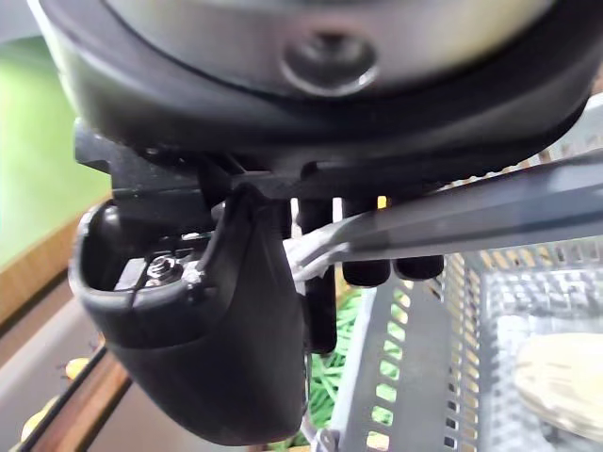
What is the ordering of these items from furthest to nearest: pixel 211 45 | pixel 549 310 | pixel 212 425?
1. pixel 549 310
2. pixel 212 425
3. pixel 211 45

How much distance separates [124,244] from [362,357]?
177 mm

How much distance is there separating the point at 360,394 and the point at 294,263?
13.5 cm

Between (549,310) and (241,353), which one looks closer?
(241,353)

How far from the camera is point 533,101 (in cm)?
5.0

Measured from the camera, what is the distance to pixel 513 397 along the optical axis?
0.822 ft

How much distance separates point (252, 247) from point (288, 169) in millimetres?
19

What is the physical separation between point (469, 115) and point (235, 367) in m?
0.07

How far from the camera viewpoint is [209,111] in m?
0.05

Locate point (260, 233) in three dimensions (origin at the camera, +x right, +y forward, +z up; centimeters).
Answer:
(-1.1, 6.8, -0.1)

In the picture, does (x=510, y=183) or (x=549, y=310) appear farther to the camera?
(x=549, y=310)

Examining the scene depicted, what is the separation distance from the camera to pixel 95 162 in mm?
67

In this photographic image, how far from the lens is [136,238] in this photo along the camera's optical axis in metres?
0.06

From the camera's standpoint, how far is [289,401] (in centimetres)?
8.2

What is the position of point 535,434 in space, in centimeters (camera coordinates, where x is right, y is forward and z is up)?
(18.8, 22.9, -16.9)

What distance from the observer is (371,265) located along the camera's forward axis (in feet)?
0.39

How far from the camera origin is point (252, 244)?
0.07m

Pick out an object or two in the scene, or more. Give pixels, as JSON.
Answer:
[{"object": "wire basket", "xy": [415, 377]}]
